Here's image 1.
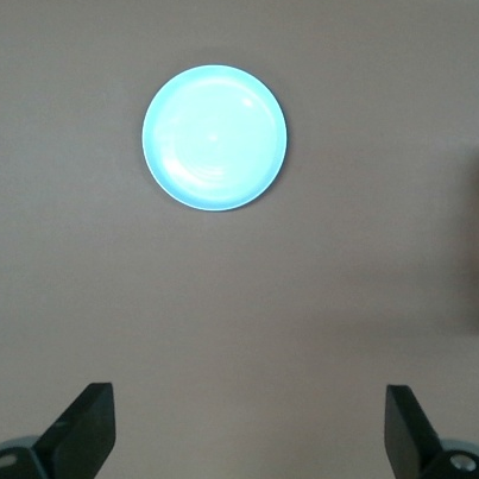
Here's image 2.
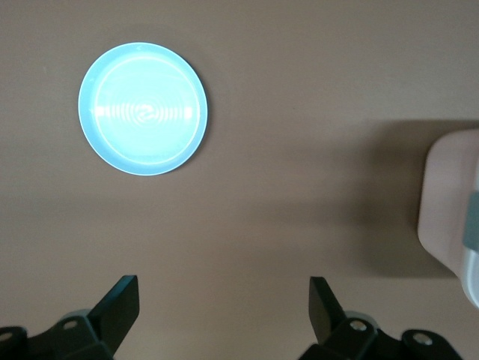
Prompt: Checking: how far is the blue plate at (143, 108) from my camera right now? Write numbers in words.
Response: forty-three centimetres

